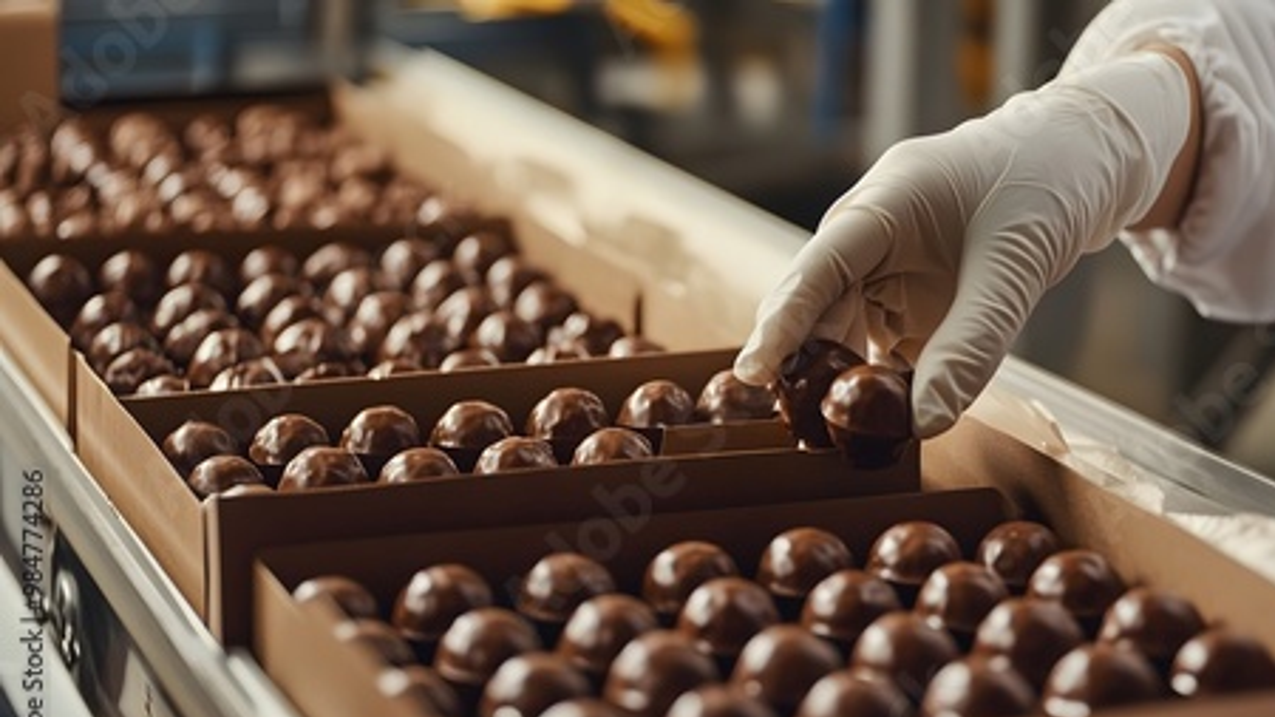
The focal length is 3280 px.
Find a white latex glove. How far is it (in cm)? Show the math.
Location: (976, 228)
Edge pixels: (749, 381), (1185, 80)
Apparent size = sqrt((1185 - 749)**2 + (381 - 80)**2) = 530 px
Actual size ~ 17.5 cm
Distance from the camera = focal length * actual size / apparent size = 3280 * 17.5 / 530 = 108.3 cm
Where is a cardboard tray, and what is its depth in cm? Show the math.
Location: (432, 505)
Edge pixels: (103, 483), (913, 449)
Apparent size = sqrt((913 - 103)**2 + (483 - 449)**2) = 811 px
Actual size ~ 25.0 cm
Distance from the camera = focal length * actual size / apparent size = 3280 * 25.0 / 811 = 101.1 cm
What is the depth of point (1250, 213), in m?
1.220
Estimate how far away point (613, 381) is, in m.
1.151
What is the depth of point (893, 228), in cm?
107.6
